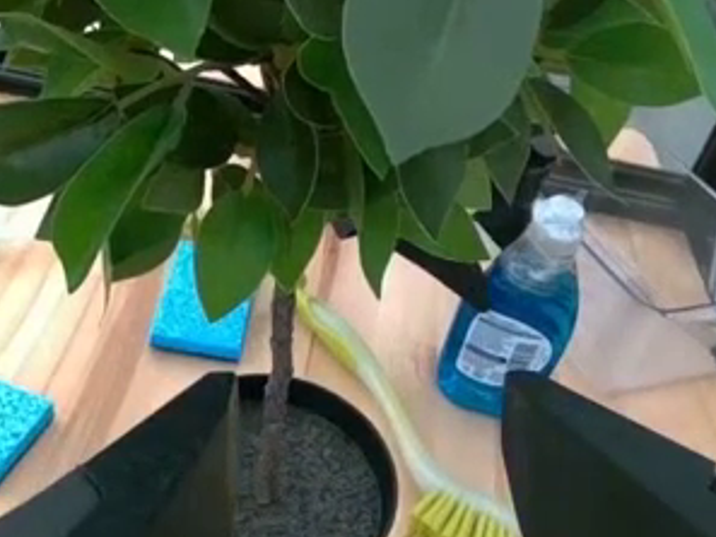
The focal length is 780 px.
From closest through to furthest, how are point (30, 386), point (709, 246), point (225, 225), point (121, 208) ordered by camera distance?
point (121, 208)
point (225, 225)
point (30, 386)
point (709, 246)

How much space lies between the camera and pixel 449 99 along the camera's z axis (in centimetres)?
10.7

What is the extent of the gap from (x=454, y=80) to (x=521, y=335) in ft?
1.340

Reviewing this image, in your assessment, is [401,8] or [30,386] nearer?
[401,8]

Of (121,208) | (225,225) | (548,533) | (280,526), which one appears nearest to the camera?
(548,533)

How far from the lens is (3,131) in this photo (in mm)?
166

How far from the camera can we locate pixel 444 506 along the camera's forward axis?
1.468ft

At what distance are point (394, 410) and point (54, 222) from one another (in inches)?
14.67

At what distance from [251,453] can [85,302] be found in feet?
0.756

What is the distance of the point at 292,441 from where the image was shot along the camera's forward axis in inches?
15.54

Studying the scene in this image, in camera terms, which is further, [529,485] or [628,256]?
[628,256]

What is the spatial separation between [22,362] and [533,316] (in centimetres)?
33.1

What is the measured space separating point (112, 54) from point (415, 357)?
0.448 meters

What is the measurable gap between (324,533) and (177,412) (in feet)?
0.953

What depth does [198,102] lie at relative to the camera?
178 millimetres

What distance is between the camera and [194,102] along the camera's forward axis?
0.580ft

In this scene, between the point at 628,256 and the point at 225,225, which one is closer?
the point at 225,225

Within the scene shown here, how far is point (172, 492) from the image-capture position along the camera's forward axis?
0.231ft

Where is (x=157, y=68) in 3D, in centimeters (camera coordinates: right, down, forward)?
(-4.3, -4.2, 16.4)

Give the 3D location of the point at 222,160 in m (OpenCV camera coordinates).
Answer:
(-0.033, -0.026, 0.189)

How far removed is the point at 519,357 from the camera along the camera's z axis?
51.0 centimetres

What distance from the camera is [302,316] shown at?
56.6 cm

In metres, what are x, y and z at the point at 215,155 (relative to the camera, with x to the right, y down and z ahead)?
(-0.035, -0.027, 0.187)
